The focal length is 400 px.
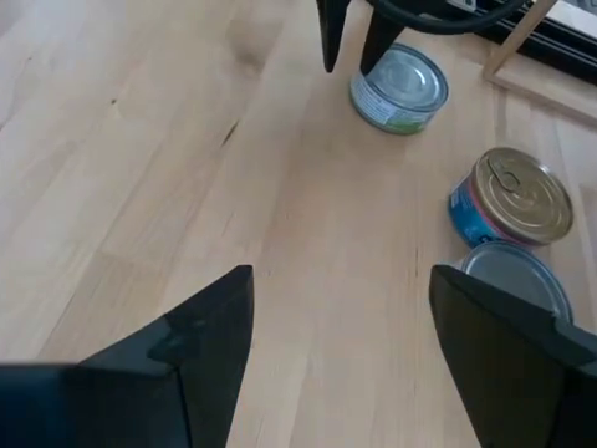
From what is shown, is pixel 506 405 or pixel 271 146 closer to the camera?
pixel 506 405

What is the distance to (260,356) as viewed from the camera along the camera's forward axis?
0.776 ft

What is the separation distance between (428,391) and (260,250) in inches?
5.50

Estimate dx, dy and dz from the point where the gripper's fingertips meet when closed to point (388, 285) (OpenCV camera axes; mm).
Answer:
(51, 25, 173)

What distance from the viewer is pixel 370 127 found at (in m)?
0.36

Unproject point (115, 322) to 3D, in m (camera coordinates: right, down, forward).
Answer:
(-0.102, 0.055, 0.225)

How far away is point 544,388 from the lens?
6.4 centimetres

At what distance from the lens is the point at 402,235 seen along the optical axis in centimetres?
30.7

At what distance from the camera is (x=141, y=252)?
0.25 metres

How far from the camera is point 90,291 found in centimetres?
22.9

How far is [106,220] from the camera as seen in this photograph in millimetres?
253

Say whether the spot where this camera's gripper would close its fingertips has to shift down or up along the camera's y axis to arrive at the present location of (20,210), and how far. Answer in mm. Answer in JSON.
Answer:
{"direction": "up", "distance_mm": 26}

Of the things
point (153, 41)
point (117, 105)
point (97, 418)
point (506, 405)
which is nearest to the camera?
point (97, 418)

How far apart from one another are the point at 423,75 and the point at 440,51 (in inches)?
4.59

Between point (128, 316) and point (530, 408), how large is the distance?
8.34 inches

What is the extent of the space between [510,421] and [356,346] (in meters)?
0.19

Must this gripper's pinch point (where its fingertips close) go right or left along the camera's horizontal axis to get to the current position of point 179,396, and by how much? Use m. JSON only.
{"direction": "left", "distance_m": 0.030}

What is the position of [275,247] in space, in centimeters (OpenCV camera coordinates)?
(-1.6, 1.6, 27.4)

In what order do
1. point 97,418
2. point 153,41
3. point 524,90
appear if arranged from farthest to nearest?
point 524,90
point 153,41
point 97,418

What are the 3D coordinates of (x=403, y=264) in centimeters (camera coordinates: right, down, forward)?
(7.7, 3.0, 29.4)

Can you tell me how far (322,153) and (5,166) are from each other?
0.715ft

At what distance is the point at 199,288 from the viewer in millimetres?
247

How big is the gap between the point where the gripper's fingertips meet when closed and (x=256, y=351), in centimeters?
14.5

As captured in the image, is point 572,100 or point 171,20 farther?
point 572,100

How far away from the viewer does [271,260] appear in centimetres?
26.9

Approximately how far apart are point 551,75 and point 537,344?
0.54 m
